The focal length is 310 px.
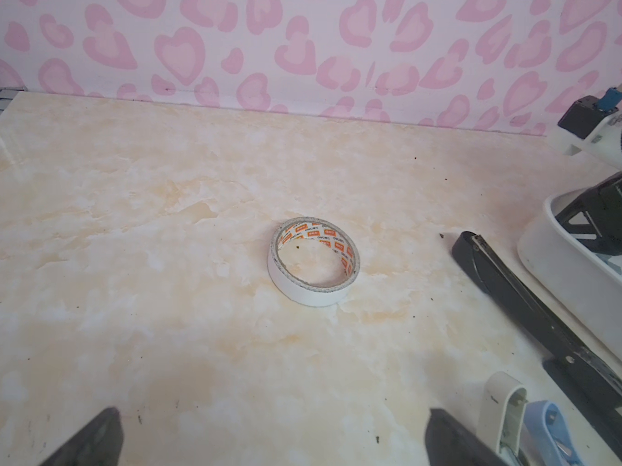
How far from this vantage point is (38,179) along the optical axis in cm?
31.4

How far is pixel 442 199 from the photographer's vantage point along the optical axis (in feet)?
1.516

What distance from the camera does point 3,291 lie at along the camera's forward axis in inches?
9.06

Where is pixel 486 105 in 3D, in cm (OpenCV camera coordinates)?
(32.1, -22.1, 64.1)

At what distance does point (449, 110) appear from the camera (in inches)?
24.88

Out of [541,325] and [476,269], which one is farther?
[476,269]

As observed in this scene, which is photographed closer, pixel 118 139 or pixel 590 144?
pixel 590 144

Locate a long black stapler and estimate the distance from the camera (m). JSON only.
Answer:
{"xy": [520, 303], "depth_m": 0.335}

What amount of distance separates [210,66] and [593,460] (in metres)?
0.604

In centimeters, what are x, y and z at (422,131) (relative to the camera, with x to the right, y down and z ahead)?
(18.9, -16.5, 58.2)

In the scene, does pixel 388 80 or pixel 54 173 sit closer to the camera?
pixel 54 173

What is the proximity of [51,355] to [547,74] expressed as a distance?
817mm

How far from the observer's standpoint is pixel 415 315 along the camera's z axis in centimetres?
32.2

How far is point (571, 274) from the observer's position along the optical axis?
358mm

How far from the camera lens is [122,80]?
463 mm

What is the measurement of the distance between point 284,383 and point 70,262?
22.2 centimetres

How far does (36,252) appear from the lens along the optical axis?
0.850ft

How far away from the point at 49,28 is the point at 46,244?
1.064 feet
